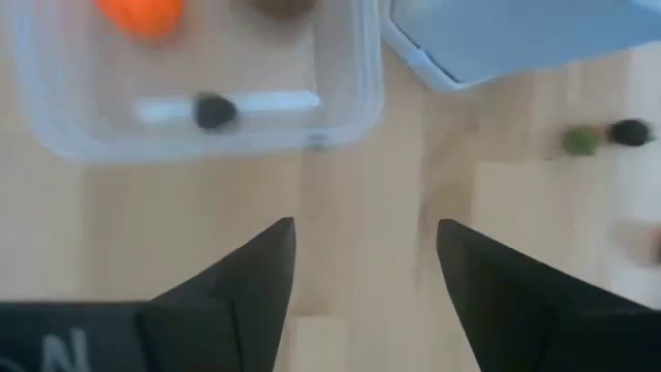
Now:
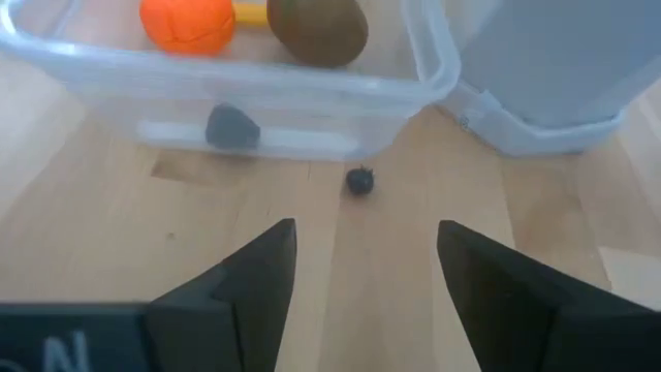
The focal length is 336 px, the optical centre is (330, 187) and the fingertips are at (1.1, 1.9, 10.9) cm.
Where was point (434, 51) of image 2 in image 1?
[366, 78]
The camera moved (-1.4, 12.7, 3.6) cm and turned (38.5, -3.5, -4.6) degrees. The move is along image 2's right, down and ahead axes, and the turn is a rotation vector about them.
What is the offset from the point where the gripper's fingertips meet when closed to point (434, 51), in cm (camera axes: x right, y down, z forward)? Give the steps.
Match in image 1: (366, 78)
Lens distortion: small
With the camera's turn undone = (366, 78) rotated by (-38.5, 3.5, 4.6) degrees = (388, 317)
Shift in y = 317 - 51 = 266 px
Pixels from centre = 317 - 187 = 130 px
Depth = (focal length * move down - pixels from centre * move ahead) / shift = (336 * 12.7 - 130 * 3.6) / 266 = (4267.2 - 468) / 266 = 3799.2 / 266 = 14.3 cm
Right of the camera = (x - centre x) * depth / focal length = (434 - 330) * 14.3 / 336 = 4.4 cm
Down from the camera = (y - centre y) * depth / focal length = (51 - 187) * 14.3 / 336 = -5.8 cm
Offset = (right, down, depth) - fingertips = (4.4, -5.8, 14.3) - (1.1, 1.9, 10.9) = (3.3, -7.7, 3.4) cm
Between the fingers? no
